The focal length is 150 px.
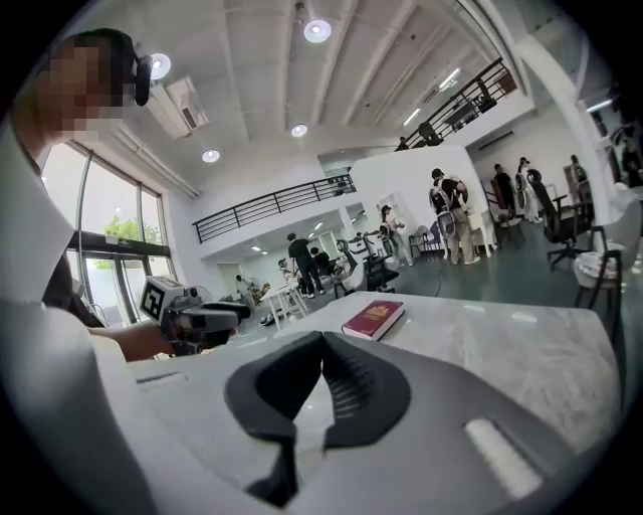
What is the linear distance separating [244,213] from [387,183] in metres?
4.82

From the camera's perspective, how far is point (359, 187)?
5395mm

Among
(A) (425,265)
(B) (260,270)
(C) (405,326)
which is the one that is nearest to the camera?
(C) (405,326)

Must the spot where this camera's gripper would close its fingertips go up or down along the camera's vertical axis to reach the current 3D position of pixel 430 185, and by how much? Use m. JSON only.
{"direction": "up", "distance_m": 1.695}

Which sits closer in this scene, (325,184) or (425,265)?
(425,265)

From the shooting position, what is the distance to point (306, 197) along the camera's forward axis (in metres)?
5.46

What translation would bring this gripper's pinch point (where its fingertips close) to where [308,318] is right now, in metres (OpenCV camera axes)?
(-0.077, 0.340, 0.808)

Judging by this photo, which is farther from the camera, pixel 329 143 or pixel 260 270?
pixel 260 270

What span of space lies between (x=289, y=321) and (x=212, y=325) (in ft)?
10.67

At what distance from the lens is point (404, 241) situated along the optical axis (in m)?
3.82

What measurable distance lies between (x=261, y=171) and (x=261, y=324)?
5.21m

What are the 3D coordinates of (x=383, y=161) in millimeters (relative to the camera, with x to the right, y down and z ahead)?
(1809, -2809, 3878)

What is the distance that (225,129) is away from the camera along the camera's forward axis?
372.3cm

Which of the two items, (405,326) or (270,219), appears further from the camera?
(270,219)

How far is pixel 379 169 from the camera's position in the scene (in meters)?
4.14

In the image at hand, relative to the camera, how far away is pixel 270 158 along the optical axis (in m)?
5.14

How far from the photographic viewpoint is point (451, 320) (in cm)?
39.4

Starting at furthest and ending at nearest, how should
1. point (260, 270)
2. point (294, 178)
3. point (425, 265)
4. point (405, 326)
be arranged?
point (260, 270)
point (294, 178)
point (425, 265)
point (405, 326)

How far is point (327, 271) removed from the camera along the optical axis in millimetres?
4322

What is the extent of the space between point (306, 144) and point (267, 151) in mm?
1647

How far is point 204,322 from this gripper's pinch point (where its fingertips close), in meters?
0.21

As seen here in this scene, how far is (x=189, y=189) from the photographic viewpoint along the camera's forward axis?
402.1cm

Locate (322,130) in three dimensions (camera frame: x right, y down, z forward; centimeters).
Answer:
(-0.8, -560.2, 558.8)

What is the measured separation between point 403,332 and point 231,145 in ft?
23.37

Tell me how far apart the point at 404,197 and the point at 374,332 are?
428.4cm

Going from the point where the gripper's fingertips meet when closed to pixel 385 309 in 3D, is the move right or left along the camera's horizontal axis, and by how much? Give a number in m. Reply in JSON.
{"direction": "right", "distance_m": 0.269}

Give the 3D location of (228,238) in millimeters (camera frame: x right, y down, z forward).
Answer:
(-3184, -591, 4656)
